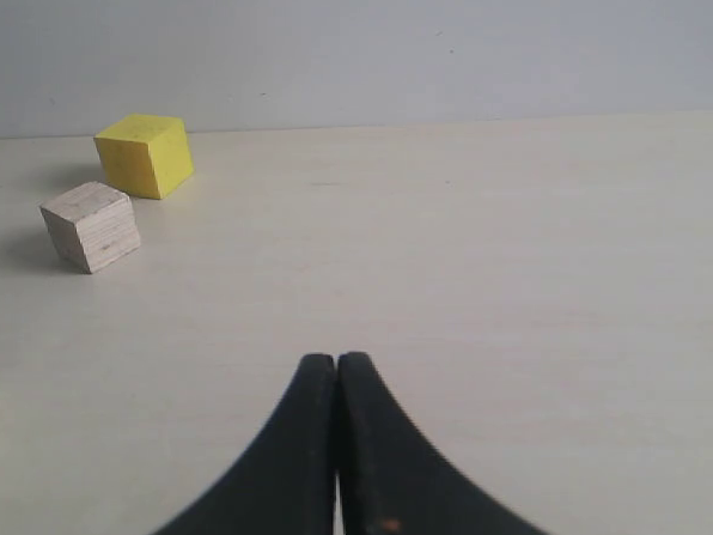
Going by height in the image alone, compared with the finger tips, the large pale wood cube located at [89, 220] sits higher.
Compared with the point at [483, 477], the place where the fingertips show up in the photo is higher.
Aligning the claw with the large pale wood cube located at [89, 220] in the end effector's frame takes 18 cm left and 8 cm down.
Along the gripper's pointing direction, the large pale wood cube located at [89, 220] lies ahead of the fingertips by 33 cm.
